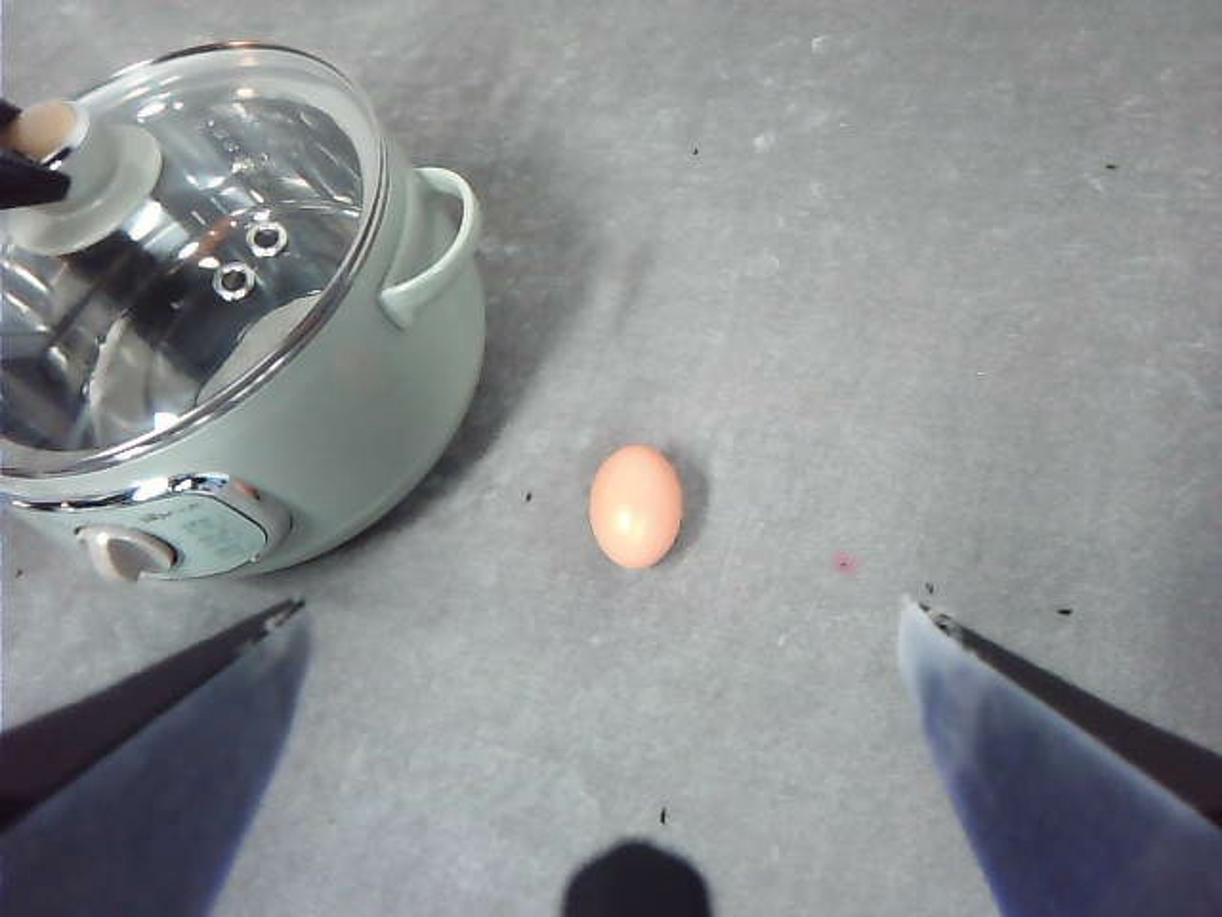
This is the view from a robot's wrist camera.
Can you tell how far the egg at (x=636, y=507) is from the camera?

379 millimeters

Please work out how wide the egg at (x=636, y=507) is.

43 millimeters

